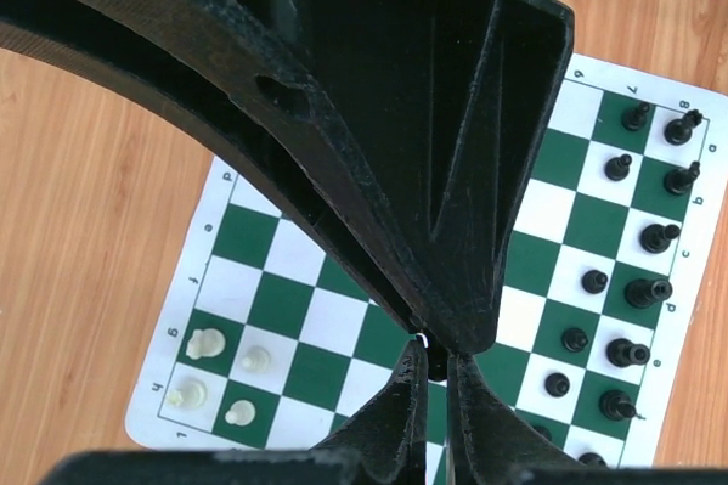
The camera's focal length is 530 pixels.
Find the distance between the board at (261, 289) and the camera. Answer in a sentence.
Its depth is about 34.7 cm.

left or right of the jaws: the board
Answer in a sentence.
For the board, it's left.

